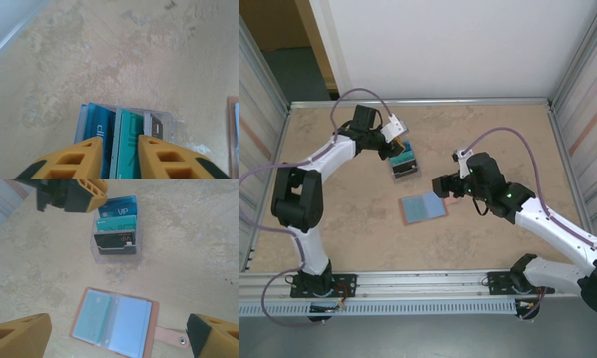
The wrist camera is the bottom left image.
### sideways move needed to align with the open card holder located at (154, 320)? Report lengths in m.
right by 0.062 meters

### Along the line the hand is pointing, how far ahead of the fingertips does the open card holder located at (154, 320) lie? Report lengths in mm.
around 123 millimeters

